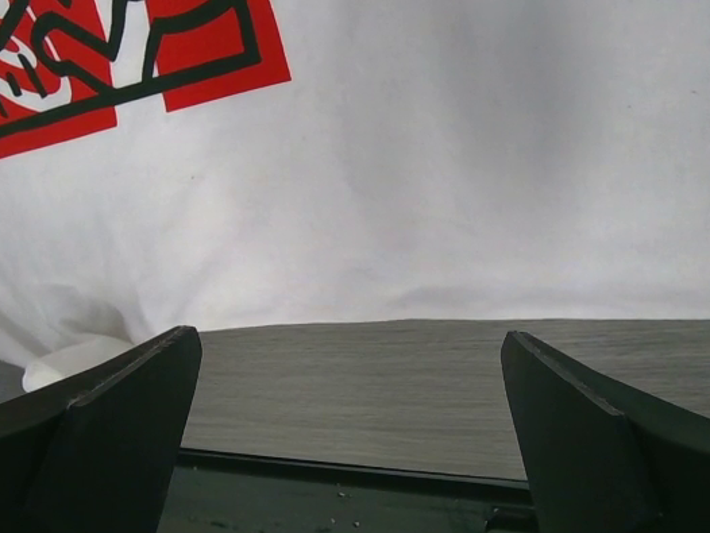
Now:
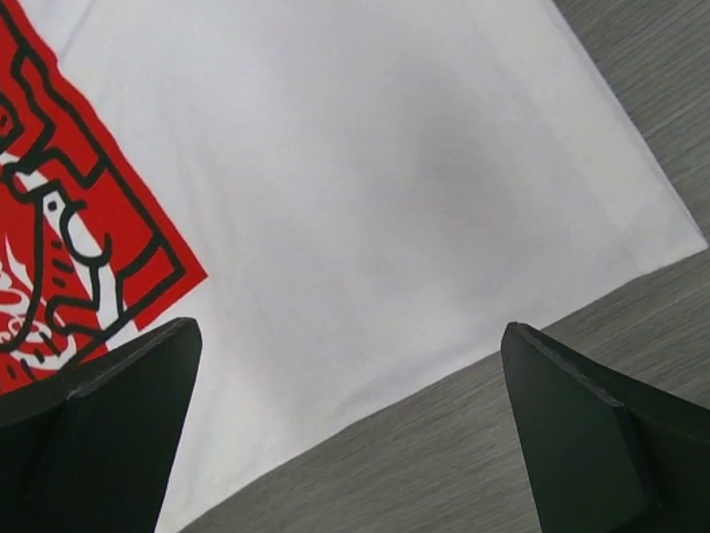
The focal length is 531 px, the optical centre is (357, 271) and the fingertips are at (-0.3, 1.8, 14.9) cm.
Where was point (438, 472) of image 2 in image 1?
[483, 393]
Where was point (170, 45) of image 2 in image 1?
out of view
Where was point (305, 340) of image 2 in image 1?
[394, 212]
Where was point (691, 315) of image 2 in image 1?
out of view
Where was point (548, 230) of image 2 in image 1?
out of view
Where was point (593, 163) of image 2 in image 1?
out of view
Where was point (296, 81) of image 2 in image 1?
out of view
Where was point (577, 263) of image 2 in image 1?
out of view
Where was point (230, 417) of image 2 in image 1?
[258, 255]
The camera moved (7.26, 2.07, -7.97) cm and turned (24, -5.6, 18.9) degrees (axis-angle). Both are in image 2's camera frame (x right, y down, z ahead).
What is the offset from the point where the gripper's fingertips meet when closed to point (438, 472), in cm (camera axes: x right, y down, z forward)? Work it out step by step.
Same point in image 1: (483, 393)
Lens distortion: small
Without the rotation = (483, 393) rotated by (-24, 5.6, -18.9) degrees = (654, 600)
Shift in x = 654 − 438 = 216 px
Pixels from centre = 654 − 357 = 297 px
Depth = (focal length × move right − pixels from centre × move ahead) / shift = (531 × 7.26 − 297 × (-7.97)) / 216 = (3855.06 − (-2367.09)) / 216 = 6222.15 / 216 = 28.8 cm
Right of the camera = (x − centre x) × depth / focal length = (438 − 357) × 28.8 / 531 = 4.4 cm
Down from the camera = (y − centre y) × depth / focal length = (472 − 271) × 28.8 / 531 = 10.9 cm
Offset = (right, down, depth) − fingertips = (4.4, 10.9, 28.8) − (-0.3, 1.8, 14.9) = (4.7, 9.1, 13.9) cm
Between the fingers? no
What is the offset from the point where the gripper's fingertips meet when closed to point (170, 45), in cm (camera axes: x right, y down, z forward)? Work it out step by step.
Same point in image 1: out of view, so can't triangulate
Estimated depth ≈ 27.9 cm
Right of the camera ≈ -9.9 cm
Down from the camera ≈ -12.1 cm
Offset = (right, down, depth) − fingertips = (-9.9, -12.1, 27.9) − (-0.3, 1.8, 14.9) = (-9.6, -13.9, 13.0) cm
Between the fingers? no
